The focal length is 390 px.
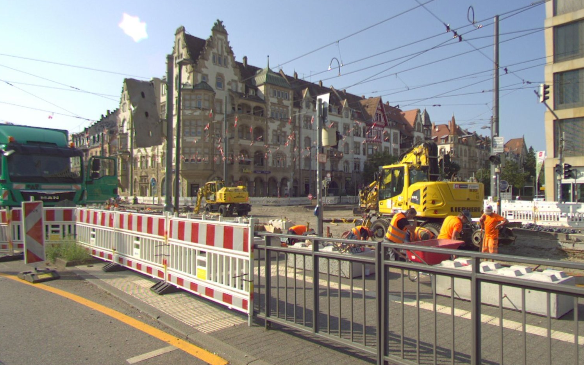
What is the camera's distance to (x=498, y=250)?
970 cm

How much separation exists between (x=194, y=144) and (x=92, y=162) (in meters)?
41.1

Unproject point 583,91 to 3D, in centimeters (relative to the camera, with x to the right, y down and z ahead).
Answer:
(2248, -685, 2884)

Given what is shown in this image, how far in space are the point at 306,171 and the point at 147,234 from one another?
6126 centimetres

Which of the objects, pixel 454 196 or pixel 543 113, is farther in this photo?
pixel 543 113

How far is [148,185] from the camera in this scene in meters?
63.9

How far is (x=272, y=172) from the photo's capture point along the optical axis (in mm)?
59732

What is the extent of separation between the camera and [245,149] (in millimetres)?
56618

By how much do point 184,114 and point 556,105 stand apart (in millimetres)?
42718

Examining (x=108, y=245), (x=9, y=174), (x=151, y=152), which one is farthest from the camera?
(x=151, y=152)

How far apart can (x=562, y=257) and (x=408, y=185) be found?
208 inches

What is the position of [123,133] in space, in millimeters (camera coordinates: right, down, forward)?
(-30629, -8647, 73166)

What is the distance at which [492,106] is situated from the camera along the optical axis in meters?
25.9

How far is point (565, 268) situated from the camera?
10.4 m

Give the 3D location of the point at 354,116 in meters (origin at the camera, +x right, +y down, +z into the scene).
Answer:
(12.59, -12.82, 77.49)

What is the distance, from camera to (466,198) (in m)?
12.4

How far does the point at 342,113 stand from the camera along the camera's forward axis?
74.2 meters

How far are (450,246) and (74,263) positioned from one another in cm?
789

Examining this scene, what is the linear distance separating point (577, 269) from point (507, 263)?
1.75 m

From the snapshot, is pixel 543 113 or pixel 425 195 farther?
pixel 543 113

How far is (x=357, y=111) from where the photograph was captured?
7738 centimetres

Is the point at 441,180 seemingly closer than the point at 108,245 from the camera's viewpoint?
No

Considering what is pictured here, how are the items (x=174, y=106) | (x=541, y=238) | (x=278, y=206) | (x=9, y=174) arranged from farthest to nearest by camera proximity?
(x=174, y=106), (x=278, y=206), (x=541, y=238), (x=9, y=174)
